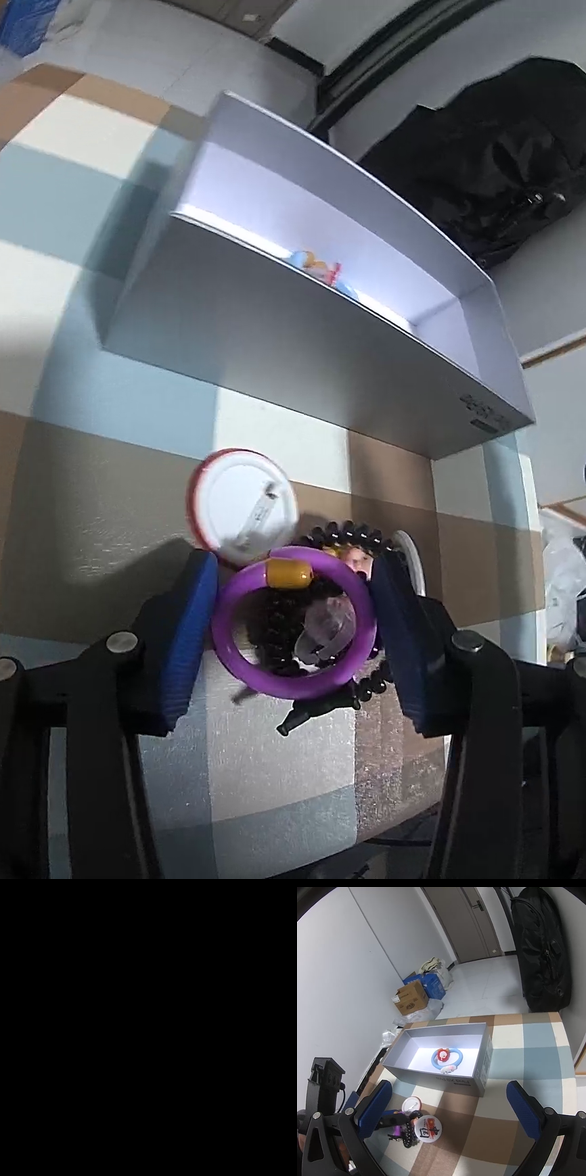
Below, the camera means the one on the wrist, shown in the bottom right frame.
Q1. quick check: the red charm at (442, 1055) or the grey box at (477, 1078) closer to cam?
(A) the grey box
(B) the red charm
A1. (A)

Q2. quick check: the spot at pixel (485, 1126) or the spot at pixel (385, 1045) closer to cam?
(A) the spot at pixel (385, 1045)
(B) the spot at pixel (485, 1126)
A2. (B)

Q3. quick check: the spot at pixel (395, 1045) or the spot at pixel (337, 1038) closer to cam?
(A) the spot at pixel (395, 1045)
(B) the spot at pixel (337, 1038)
A3. (A)

Q4. quick check: the spot at pixel (352, 1051) or the spot at pixel (447, 1153) closer to cam?
(A) the spot at pixel (352, 1051)
(B) the spot at pixel (447, 1153)
A4. (B)

Q5. How far is it from the red charm at (442, 1055) over to the spot at pixel (395, 1045)?
(A) 3.3 centimetres
(B) 5.7 centimetres
(C) 10.1 centimetres
A5. (C)

